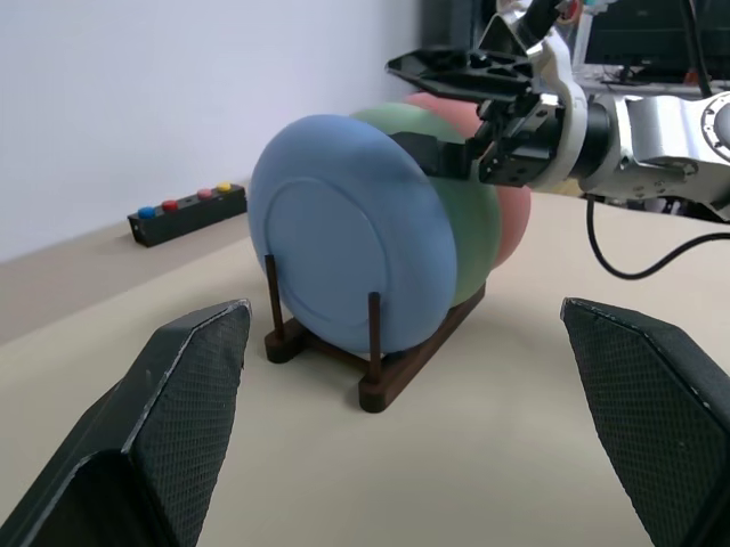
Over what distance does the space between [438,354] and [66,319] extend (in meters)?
0.37

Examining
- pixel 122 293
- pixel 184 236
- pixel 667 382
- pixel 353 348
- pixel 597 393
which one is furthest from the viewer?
pixel 184 236

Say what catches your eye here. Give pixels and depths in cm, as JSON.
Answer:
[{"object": "blue plate", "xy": [342, 245], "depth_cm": 29.8}, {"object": "green plate", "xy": [453, 214], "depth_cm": 30.7}]

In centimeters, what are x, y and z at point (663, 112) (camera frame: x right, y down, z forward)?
(17.7, -9.8, 26.4)

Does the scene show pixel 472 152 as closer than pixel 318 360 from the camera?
Yes

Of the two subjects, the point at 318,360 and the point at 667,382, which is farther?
the point at 318,360

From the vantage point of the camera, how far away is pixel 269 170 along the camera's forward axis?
311 mm

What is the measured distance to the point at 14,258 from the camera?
58.1 cm

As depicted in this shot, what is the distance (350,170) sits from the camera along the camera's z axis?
0.27m

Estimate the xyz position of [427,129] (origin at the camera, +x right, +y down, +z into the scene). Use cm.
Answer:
(4.3, -10.4, 31.8)

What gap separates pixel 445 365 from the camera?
36.8 centimetres

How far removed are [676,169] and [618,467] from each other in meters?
0.25

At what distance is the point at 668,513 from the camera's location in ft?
0.22

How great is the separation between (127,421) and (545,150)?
25.7 centimetres

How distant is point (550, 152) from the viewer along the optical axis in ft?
0.85

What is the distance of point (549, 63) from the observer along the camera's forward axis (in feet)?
0.84

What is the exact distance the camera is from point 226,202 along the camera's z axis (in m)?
0.68
